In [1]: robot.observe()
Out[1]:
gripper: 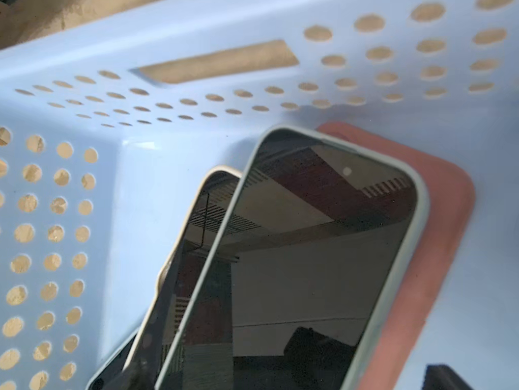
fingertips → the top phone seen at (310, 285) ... 4.2 cm
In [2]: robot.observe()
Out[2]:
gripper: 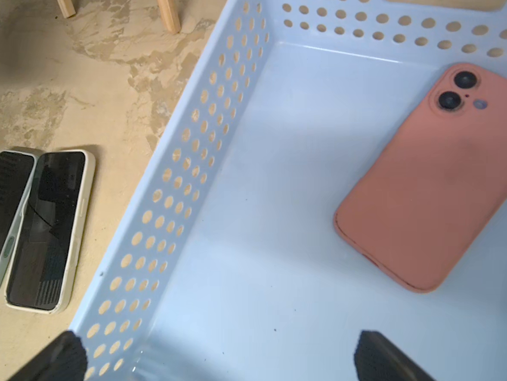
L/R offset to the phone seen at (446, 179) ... Right: 15.3 cm
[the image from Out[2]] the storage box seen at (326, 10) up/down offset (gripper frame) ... Up: 10.1 cm
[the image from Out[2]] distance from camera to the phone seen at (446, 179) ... 19.8 cm
